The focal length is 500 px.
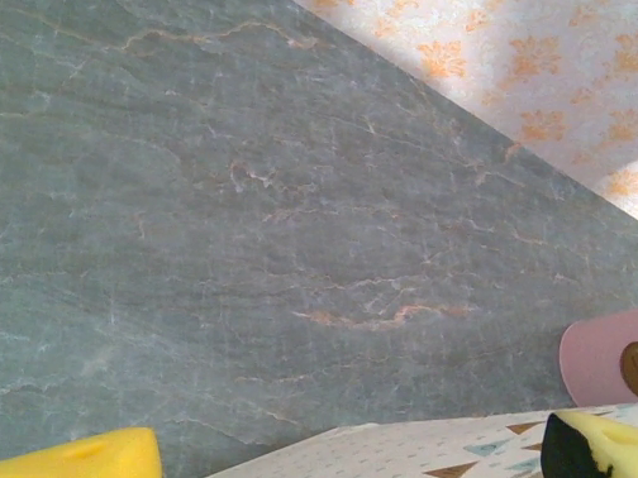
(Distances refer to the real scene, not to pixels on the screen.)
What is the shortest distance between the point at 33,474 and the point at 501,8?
20.38 inches

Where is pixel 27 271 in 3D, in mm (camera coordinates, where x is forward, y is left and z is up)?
(330, 189, -21)

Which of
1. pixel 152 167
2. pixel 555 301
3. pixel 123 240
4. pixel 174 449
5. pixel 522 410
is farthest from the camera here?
pixel 555 301

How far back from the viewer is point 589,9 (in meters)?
0.446

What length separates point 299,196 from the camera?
17.20 inches

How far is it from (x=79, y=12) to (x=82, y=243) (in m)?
0.202

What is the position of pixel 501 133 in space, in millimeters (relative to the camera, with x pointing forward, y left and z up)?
(588, -219, 126)

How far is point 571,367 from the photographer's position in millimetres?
477

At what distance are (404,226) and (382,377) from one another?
0.146 metres

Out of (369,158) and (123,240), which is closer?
(123,240)

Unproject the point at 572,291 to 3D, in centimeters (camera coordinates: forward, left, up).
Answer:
(53.7, -28.2, -5.8)

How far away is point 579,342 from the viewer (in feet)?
1.572

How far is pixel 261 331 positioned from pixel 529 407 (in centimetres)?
26.8

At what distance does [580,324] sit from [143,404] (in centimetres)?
42.7

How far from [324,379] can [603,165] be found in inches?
17.44

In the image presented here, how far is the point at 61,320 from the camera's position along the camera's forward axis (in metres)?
0.327

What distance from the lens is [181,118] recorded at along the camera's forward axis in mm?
419

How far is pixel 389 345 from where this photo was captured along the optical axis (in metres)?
0.418

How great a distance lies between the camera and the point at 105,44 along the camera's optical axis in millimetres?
416

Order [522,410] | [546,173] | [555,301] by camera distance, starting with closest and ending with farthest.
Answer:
[522,410] → [555,301] → [546,173]

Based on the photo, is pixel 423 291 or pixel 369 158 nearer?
pixel 423 291

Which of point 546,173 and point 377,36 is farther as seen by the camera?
point 546,173

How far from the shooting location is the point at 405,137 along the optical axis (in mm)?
519
